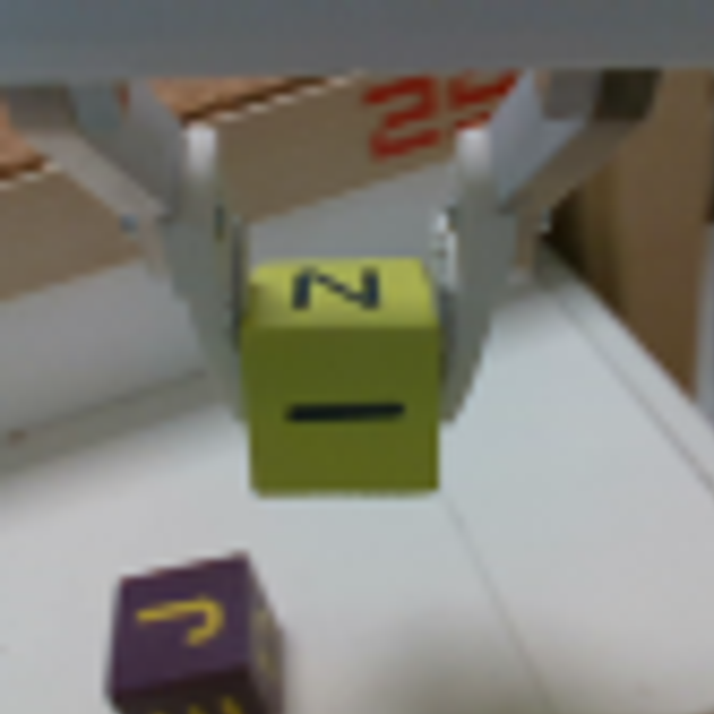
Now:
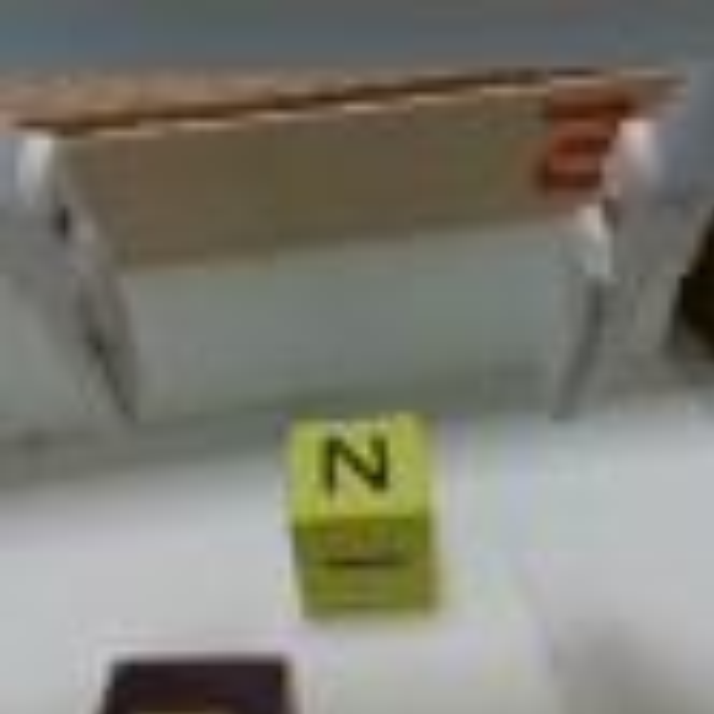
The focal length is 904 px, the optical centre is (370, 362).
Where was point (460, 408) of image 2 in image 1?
hidden
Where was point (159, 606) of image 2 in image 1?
[147, 546]
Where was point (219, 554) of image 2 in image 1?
[186, 497]
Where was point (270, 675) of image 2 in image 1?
[235, 567]
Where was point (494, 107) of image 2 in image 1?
[324, 101]
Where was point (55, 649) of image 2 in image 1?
[73, 594]
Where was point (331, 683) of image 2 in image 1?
[289, 571]
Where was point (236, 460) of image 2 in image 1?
[186, 421]
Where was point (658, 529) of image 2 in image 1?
[523, 404]
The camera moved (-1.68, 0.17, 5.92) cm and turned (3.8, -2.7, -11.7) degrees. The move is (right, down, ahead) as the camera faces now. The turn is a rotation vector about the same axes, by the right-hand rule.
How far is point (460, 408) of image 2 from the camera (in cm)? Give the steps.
Same point in image 1: hidden, so can't triangulate
Estimated depth ≈ 29.0 cm
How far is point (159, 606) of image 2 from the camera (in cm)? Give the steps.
Same point in image 1: (147, 546)
Lens distortion: small
Without the rotation = (147, 546) rotated by (-3.8, 2.7, 11.7) degrees = (150, 561)
Shift in y = 561 - 606 = -45 px
Pixels from centre = 561 - 362 = 199 px
Depth = (focal length * move down - pixels from centre * move ahead) / shift = (904 * 0.17 - 199 * 5.92) / (-45) = (153.68 - 1178.08) / (-45) = -1024.4 / (-45) = 22.8 cm
